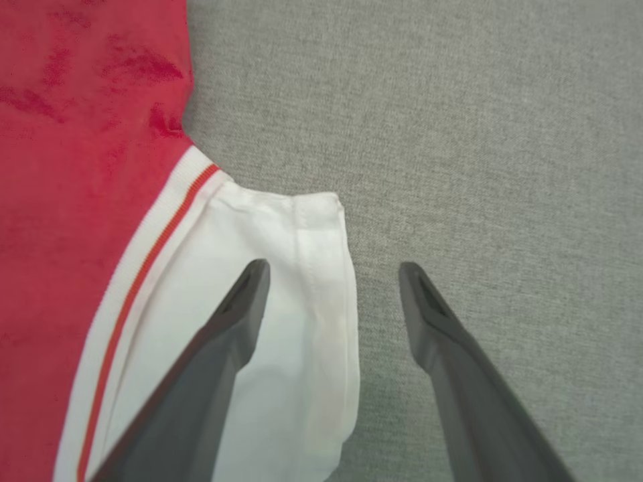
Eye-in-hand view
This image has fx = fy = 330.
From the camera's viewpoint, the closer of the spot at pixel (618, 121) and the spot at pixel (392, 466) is the spot at pixel (392, 466).
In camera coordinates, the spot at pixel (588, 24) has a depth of 166 millimeters.
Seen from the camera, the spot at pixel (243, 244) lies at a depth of 122 millimeters.
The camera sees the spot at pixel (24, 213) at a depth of 120 millimeters.
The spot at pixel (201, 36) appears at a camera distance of 142 millimeters.
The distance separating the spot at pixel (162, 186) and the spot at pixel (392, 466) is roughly 137 millimeters.
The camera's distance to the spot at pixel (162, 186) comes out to 118 millimeters.
